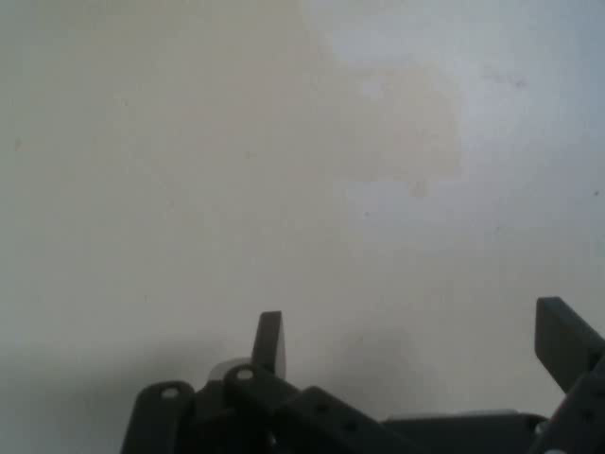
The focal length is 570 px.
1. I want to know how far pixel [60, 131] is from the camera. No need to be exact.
about 0.29 meters
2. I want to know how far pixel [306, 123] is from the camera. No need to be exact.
about 0.29 meters
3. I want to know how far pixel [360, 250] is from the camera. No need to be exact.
about 0.30 meters
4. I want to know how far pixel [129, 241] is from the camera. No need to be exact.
about 0.29 meters
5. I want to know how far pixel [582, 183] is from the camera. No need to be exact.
about 0.30 meters
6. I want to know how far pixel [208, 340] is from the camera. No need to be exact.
about 0.29 meters
